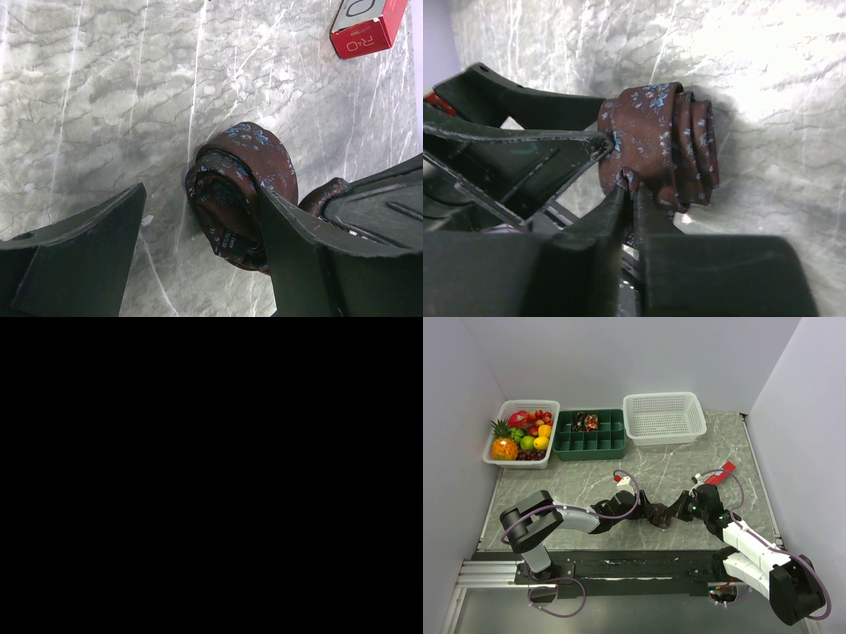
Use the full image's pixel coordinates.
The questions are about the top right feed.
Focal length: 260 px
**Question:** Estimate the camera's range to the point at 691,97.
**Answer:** Approximately 16.3 centimetres.

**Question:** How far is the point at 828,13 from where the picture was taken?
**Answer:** Approximately 12.0 centimetres.

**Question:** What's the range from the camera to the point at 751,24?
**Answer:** Approximately 14.3 centimetres.

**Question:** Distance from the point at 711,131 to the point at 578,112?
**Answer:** Approximately 12.6 centimetres.

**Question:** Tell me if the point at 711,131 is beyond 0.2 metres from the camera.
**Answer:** Nope.

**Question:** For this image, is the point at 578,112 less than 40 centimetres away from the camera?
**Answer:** Yep.

